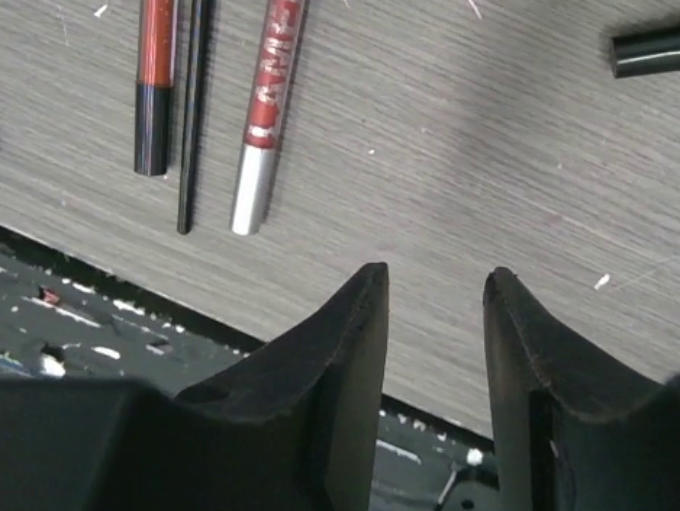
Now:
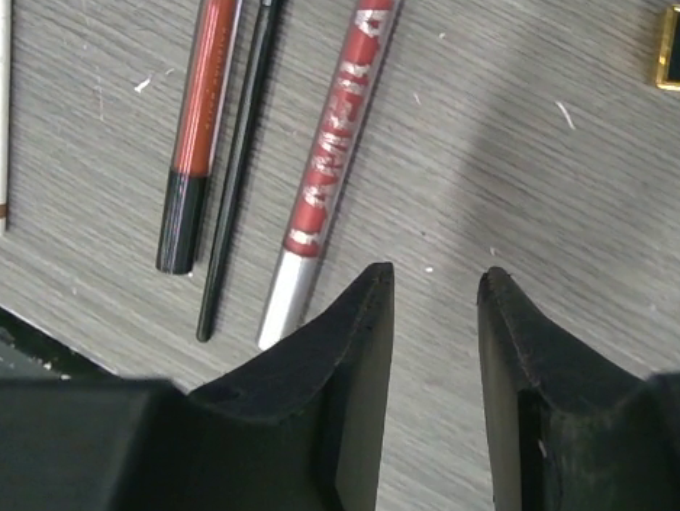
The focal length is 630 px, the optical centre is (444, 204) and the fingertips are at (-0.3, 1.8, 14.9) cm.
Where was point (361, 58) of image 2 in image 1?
out of view
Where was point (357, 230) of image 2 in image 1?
[306, 123]
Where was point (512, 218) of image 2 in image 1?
[438, 101]
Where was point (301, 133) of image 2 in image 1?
[249, 42]
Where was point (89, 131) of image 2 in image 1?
[57, 56]
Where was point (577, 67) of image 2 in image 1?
out of view
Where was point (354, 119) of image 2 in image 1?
[293, 24]
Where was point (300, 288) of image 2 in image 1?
[262, 177]
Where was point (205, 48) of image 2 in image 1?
out of view
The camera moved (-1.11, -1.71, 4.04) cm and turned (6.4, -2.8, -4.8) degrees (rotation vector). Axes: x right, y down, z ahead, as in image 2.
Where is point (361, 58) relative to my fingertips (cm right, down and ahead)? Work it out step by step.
Same point in image 1: out of view, so can't triangulate
Depth by eye: about 19.8 cm
Right of the camera = (x - centre x) * depth / focal length = (361 - 444) * 19.8 / 630 = -2.6 cm
Down from the camera = (y - centre y) * depth / focal length = (58 - 204) * 19.8 / 630 = -4.6 cm
From the fingertips = (right, down, depth) - fingertips = (-2.6, -4.6, 19.8) - (-0.3, 1.8, 14.9) = (-2.3, -6.4, 4.9) cm
Between the fingers? no
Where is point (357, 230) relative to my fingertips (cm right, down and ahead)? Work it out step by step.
Same point in image 1: (306, 123)
Lens distortion: small
With the camera's turn undone = (306, 123) rotated by (-6.4, 2.8, 4.8) degrees = (343, 184)
Disparity in y = 184 - 230 = -46 px
Pixels from centre = 184 - 204 = -20 px
Depth = (focal length * move down - pixels from centre * move ahead) / disparity = (630 * (-1.71) - (-20) * 4.04) / (-46) = (-1077.3 - (-80.8)) / (-46) = -996.5 / (-46) = 21.7 cm
Right of the camera = (x - centre x) * depth / focal length = (357 - 444) * 21.7 / 630 = -3.0 cm
Down from the camera = (y - centre y) * depth / focal length = (230 - 204) * 21.7 / 630 = 0.9 cm
From the fingertips = (right, down, depth) - fingertips = (-3.0, 0.9, 21.7) - (-0.3, 1.8, 14.9) = (-2.7, -0.9, 6.8) cm
Between the fingers? no
